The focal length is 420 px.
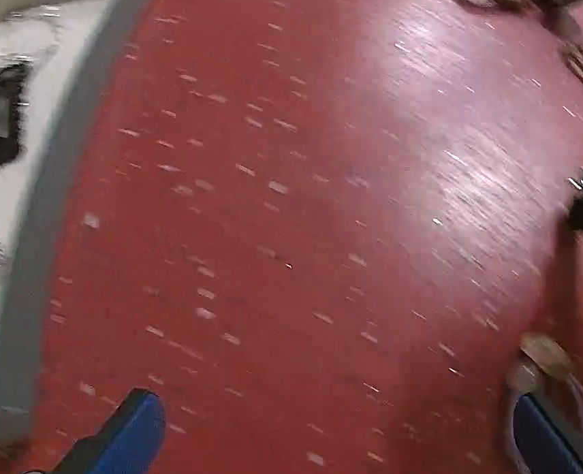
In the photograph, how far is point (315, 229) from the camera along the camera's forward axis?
0.566 ft

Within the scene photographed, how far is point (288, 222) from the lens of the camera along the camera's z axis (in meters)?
0.174

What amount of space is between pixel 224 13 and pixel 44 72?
4.57 inches

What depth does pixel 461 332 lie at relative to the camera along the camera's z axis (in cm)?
15.4

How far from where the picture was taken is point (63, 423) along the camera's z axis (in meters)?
0.141

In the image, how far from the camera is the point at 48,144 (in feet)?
0.504

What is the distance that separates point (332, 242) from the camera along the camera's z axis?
170mm

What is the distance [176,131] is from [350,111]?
0.084m

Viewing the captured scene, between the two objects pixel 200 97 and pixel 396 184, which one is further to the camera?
pixel 200 97

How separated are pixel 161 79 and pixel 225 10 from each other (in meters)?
0.066

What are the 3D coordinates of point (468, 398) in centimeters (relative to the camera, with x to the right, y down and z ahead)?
(6.8, 6.2, 14.3)

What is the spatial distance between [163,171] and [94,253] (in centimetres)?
4.8

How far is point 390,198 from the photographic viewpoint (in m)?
0.178

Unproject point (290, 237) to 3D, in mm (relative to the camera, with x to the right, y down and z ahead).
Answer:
(0, 0, 171)

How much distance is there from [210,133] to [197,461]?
0.466 feet

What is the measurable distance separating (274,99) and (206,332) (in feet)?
0.379

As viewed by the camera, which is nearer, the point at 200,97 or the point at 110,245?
the point at 110,245

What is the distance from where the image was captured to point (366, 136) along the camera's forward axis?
191 millimetres

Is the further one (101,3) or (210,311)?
(101,3)

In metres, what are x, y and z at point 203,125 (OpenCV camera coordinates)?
(-0.043, -0.054, 0.195)

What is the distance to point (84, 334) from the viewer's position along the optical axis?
156 millimetres

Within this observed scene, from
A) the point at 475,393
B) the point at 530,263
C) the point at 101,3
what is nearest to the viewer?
the point at 475,393

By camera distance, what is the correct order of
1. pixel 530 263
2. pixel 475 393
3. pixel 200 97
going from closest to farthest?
pixel 475 393 → pixel 530 263 → pixel 200 97
